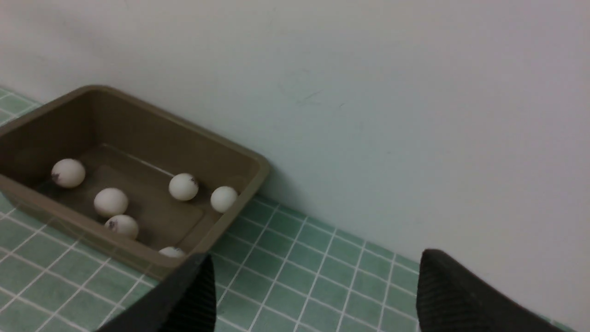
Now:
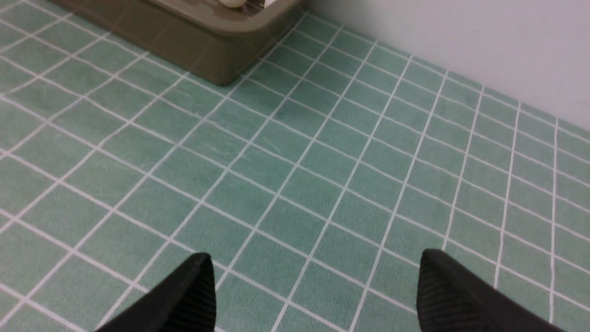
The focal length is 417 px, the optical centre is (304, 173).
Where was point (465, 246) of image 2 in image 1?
out of view
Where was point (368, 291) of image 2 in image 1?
out of view
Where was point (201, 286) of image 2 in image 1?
on the gripper
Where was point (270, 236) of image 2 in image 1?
out of view
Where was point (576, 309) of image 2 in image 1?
out of view
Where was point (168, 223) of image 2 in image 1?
out of view
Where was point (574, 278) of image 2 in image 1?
out of view
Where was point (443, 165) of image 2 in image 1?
out of view
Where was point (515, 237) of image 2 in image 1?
out of view
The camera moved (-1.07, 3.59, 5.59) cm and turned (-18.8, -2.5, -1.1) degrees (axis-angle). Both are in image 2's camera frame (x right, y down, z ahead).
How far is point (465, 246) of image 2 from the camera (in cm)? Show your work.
In image 1: out of view, so can't triangulate
Depth by eye ≈ 32.5 cm
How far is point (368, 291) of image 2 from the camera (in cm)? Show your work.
In image 1: out of view, so can't triangulate
Depth by eye ≈ 28.8 cm
